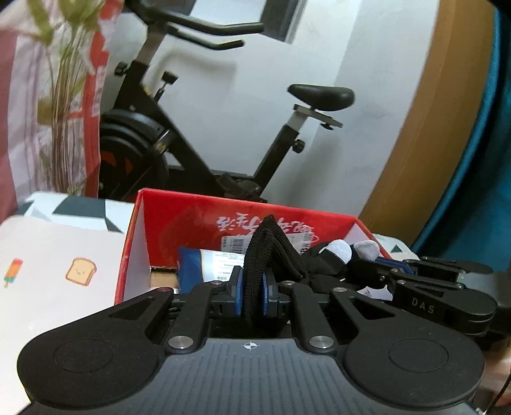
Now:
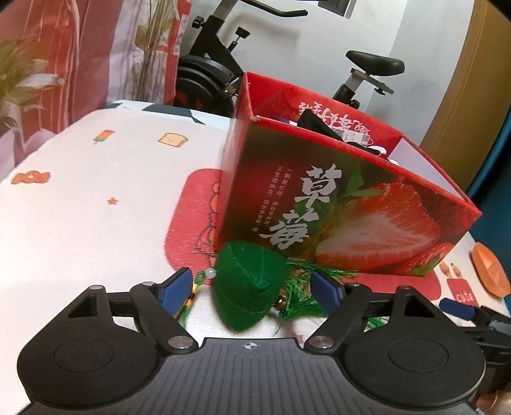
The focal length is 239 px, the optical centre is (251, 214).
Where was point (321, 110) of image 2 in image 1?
[248, 221]
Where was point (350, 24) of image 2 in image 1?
[292, 50]
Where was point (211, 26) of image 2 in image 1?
[135, 73]
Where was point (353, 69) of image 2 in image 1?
[296, 106]
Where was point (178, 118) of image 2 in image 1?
[89, 226]
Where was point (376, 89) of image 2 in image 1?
[322, 124]
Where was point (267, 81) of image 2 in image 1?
[169, 198]
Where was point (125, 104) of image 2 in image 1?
[37, 202]
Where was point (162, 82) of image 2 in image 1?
[81, 154]
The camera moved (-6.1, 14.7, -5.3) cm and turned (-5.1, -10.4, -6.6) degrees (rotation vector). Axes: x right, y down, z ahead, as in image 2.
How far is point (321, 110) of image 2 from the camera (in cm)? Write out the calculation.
Same point in image 1: (248, 221)
Lens distortion: too large to triangulate
Estimated depth ≈ 33.7 cm
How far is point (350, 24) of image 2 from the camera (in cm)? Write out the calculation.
Same point in image 1: (292, 50)
Lens distortion: too large to triangulate
Estimated depth ≈ 81.4 cm
